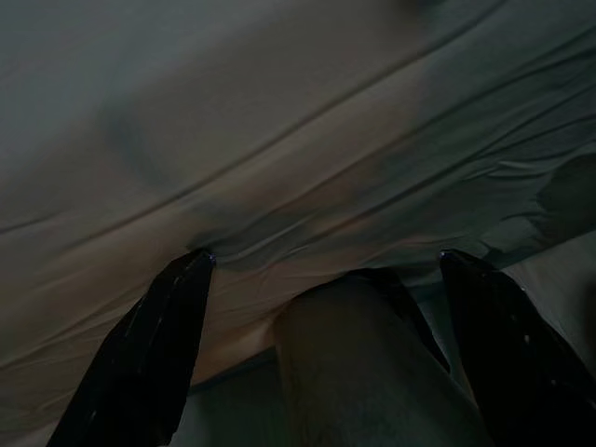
Operator: Camera-wise, pixel <510, 44> or pixel <88, 305>, which is closer?
Robot: pixel <510, 44>
Operator: Find the distance between pixel <276, 182> and the camera. Round it.
Robot: around 4in
Operator: Given 5.8in, is pixel <77, 218> nearer the camera than that? Answer yes or no.
Robot: yes
Operator: What's the 3D distance pixel <88, 305> to pixel <510, 44>? Round it.
Robot: around 5in
Operator: Can you tell how far pixel <168, 142> is from the camera? Round it.
Robot: around 3in
Operator: Can you tell how far pixel <298, 251> is from the camera? Round it.
Robot: around 5in
Operator: Pixel <518, 129> is how far from the camera? Round it.
Robot: around 4in
